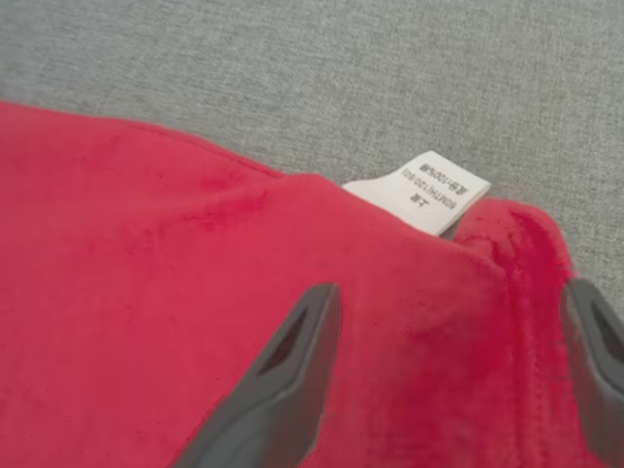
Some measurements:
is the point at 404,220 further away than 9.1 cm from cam yep
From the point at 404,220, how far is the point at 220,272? The distance is about 4.6 cm.
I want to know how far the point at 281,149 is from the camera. I'd estimate 16.0 cm.
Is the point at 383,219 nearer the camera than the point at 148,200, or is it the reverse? Closer: the point at 383,219
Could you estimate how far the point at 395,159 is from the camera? Looks like 15.3 cm.
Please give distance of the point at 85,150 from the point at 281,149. roughly 4.9 cm
